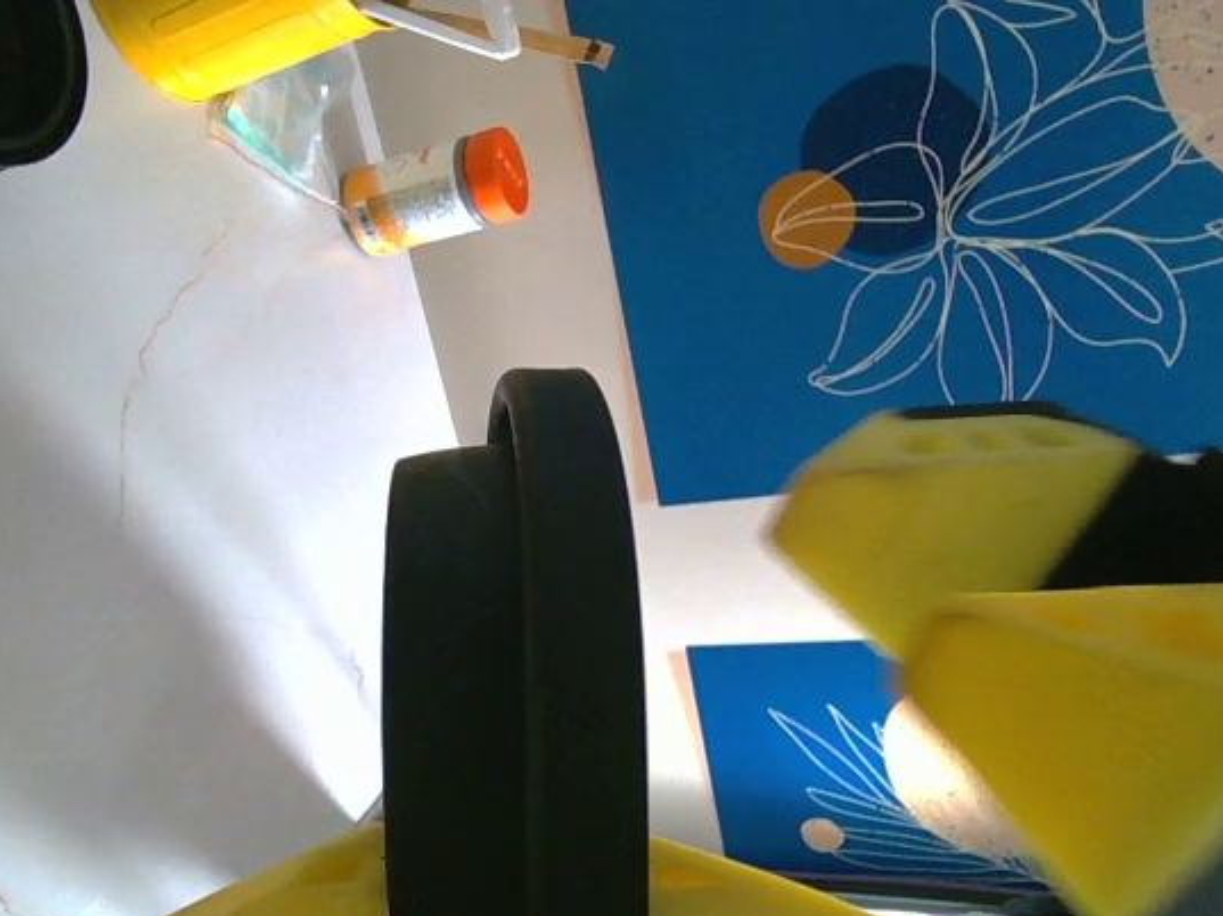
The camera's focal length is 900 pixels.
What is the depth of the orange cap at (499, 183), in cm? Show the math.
Physical span ≈ 5.0 cm
Opposite edges: (483, 133), (512, 220)
Span in pixels = √((512 − 483)² + (220 − 133)²) = 92 px
Depth = focal length × physical span ÷ span in pixels = 900 × 5.0 ÷ 92 = 48.9 cm
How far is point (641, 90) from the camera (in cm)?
58.2
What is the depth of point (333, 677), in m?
0.518
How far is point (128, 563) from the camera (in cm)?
39.0
